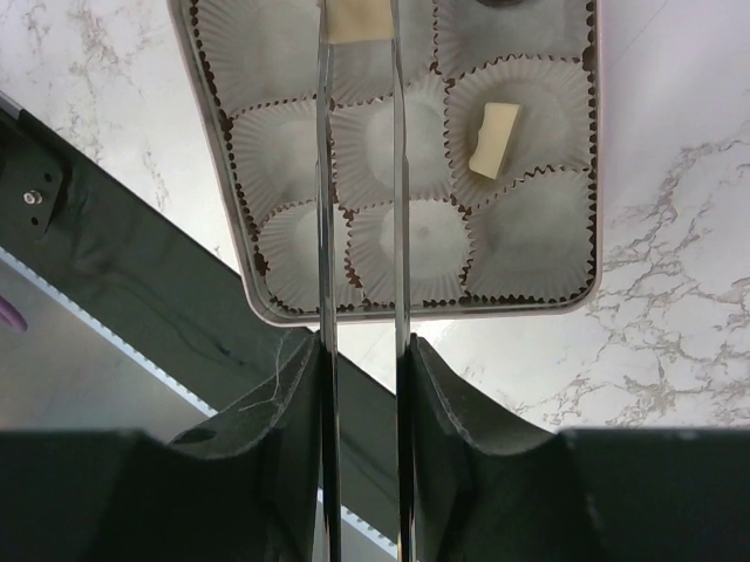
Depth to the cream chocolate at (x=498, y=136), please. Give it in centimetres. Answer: It's roughly 22.0 cm from the lens.
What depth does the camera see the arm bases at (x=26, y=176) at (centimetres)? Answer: The camera is 32.3 cm from the arm bases at (x=26, y=176).
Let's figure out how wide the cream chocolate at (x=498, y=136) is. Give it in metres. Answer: The cream chocolate at (x=498, y=136): about 0.015 m.
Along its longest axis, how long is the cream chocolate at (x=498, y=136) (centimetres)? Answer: Around 3.4 cm, longest side.
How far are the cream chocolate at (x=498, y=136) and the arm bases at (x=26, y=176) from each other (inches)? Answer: Roughly 12.8 in.
